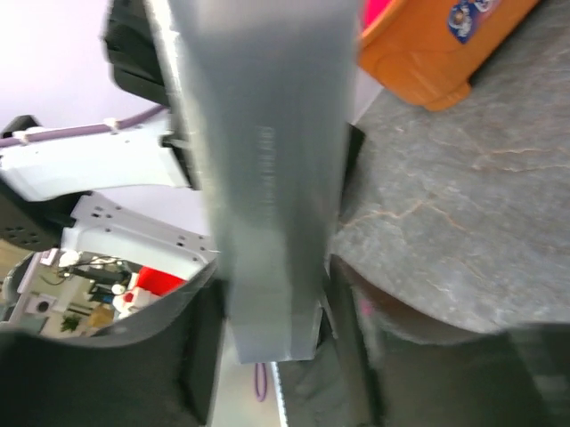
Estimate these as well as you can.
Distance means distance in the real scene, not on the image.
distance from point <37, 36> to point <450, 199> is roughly 61.8 centimeters
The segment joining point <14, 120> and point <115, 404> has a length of 41.7 centimeters.
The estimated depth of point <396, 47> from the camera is 39.0 centimeters.
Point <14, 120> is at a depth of 35.9 centimeters.
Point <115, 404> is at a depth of 5.3 centimeters.
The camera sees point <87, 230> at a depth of 39.8 centimeters.
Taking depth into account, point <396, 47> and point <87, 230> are 41.0 centimeters apart.
